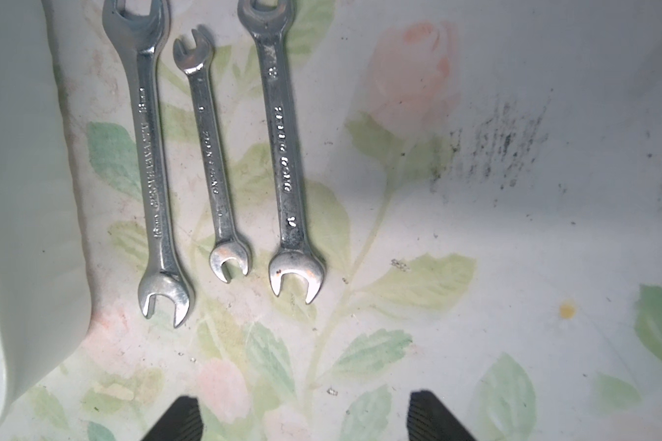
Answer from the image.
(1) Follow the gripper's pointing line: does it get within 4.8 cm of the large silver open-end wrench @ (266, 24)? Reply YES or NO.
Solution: NO
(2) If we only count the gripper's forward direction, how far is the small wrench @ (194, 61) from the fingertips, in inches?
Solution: 4.8 in
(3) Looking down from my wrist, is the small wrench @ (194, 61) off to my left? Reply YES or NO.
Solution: YES
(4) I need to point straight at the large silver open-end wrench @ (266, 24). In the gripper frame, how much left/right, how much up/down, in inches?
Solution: left 0.6 in, up 3.7 in
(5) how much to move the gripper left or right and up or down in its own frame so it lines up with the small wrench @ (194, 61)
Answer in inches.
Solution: left 2.0 in, up 3.1 in
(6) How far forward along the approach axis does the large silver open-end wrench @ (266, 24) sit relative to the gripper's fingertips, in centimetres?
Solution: 12.1 cm
